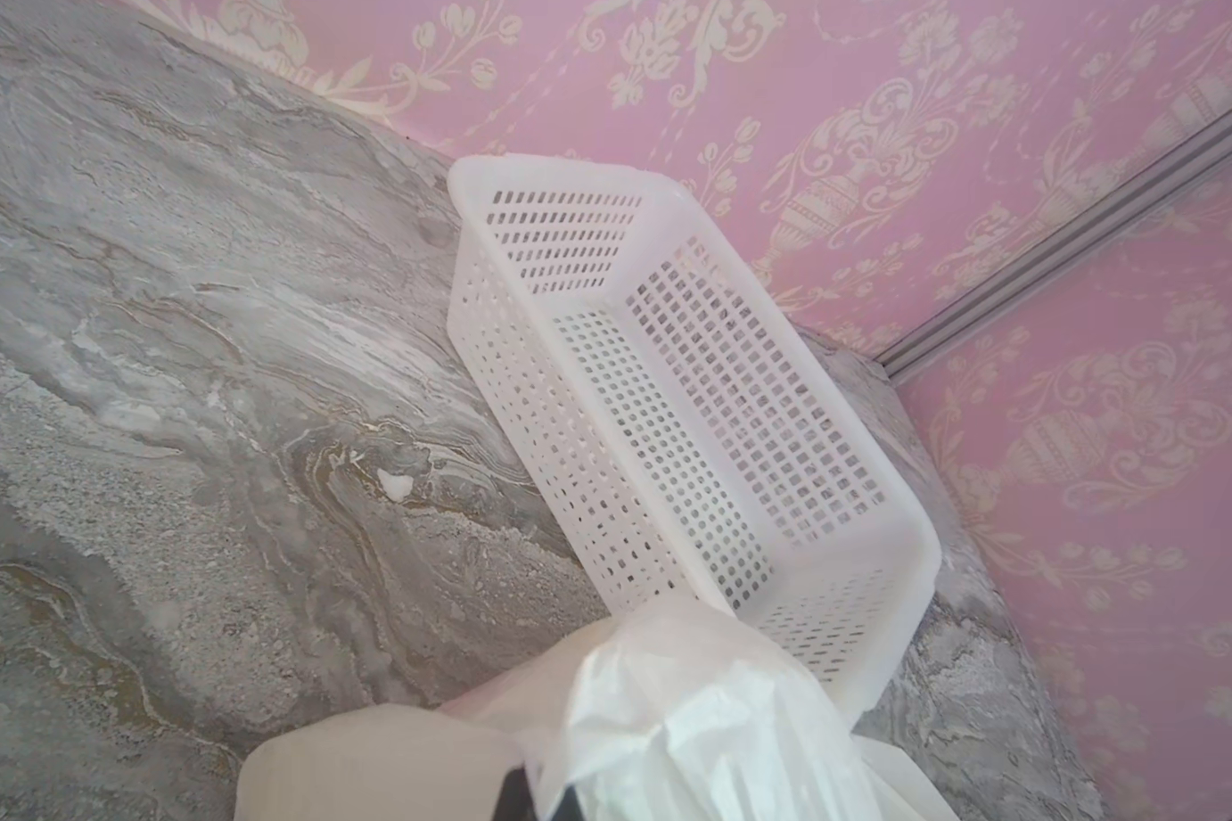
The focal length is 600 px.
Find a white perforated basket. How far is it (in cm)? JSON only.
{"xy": [717, 480], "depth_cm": 50.3}
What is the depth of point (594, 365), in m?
0.49
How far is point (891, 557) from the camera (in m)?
0.43
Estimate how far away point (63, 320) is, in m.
0.29
